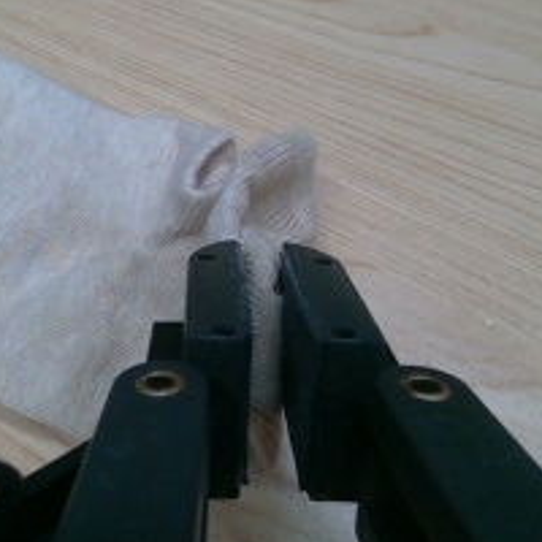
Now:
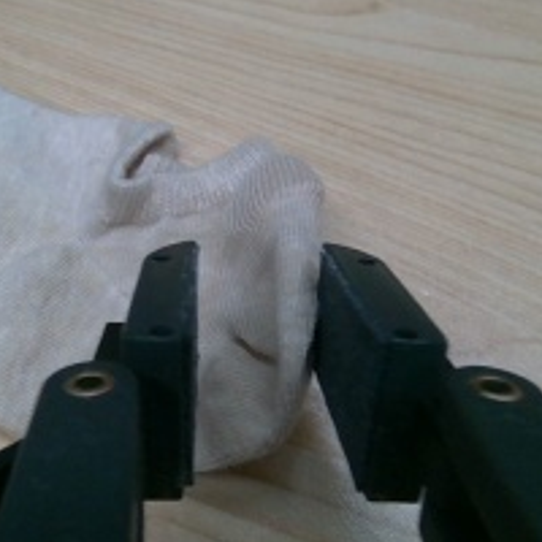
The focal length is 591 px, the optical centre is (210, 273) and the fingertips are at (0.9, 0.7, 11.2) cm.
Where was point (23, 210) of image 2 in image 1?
[85, 211]
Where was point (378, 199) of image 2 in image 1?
[439, 223]
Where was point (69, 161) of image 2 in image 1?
[127, 162]
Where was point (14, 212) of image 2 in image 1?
[77, 213]
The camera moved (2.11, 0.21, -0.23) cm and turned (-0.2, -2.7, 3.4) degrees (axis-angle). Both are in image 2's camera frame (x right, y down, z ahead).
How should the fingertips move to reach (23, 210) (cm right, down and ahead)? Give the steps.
Same point in image 1: (85, 211)
Lens distortion: small
With the camera's turn undone = (85, 211) rotated by (0.2, 2.7, -3.4) degrees = (110, 216)
Parallax in x = 110 - 23 = 87 px
Pixels from centre = 110 - 210 = -100 px
Depth = (focal length * move right - pixels from centre * move ahead) / parallax = (591 * 2.11 - (-100) * (-0.23)) / 87 = (1247.01 - 23) / 87 = 1224.01 / 87 = 14.1 cm
Right of the camera = (x - centre x) * depth / focal length = (23 - 210) * 14.1 / 591 = -4.5 cm
Down from the camera = (y - centre y) * depth / focal length = (210 - 273) * 14.1 / 591 = -1.5 cm
Offset = (right, down, depth) - fingertips = (-4.5, -1.5, 14.1) - (0.9, 0.7, 11.2) = (-5.4, -2.2, 2.9) cm
Between the fingers? no
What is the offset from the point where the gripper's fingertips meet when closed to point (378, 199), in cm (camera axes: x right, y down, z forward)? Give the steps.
Same point in image 1: (439, 223)
Lens distortion: small
With the camera's turn undone = (439, 223) rotated by (0.2, 2.7, -3.4) degrees = (468, 205)
Parallax in x = 468 - 378 = 90 px
Pixels from centre = 468 - 210 = 258 px
Depth = (focal length * move right - pixels from centre * move ahead) / parallax = (591 * 2.11 - 258 * (-0.23)) / 90 = (1247.01 - (-59.34)) / 90 = 1306.35 / 90 = 14.5 cm
Right of the camera = (x - centre x) * depth / focal length = (378 - 210) * 14.5 / 591 = 4.1 cm
Down from the camera = (y - centre y) * depth / focal length = (199 - 273) * 14.5 / 591 = -1.8 cm
Offset = (right, down, depth) - fingertips = (4.1, -1.8, 14.5) - (0.9, 0.7, 11.2) = (3.2, -2.5, 3.3) cm
Between the fingers? no
